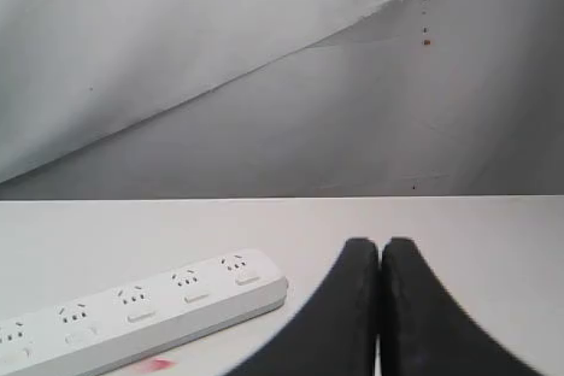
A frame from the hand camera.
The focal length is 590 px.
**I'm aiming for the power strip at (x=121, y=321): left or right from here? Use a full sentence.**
In this image, the power strip at (x=121, y=321) sits on the gripper's left.

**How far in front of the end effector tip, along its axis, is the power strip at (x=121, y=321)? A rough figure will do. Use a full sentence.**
Ignoring sideways offset, the power strip at (x=121, y=321) is ahead of the fingertips along the approach axis by 27 centimetres.

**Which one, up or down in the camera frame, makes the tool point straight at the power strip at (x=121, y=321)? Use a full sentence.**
In my own camera frame, to point at the power strip at (x=121, y=321) I have to go down.

